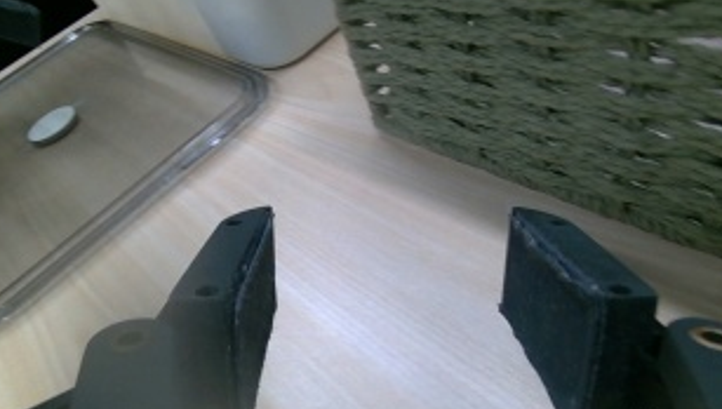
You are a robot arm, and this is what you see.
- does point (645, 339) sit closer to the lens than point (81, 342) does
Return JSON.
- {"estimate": true}
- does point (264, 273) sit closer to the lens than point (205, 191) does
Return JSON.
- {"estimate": true}
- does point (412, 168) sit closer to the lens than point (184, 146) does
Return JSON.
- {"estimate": true}
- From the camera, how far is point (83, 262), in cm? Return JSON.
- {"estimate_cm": 24.5}
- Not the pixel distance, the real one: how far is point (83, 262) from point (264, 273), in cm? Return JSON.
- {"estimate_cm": 19.5}
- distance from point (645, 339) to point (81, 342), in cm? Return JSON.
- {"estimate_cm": 21.4}
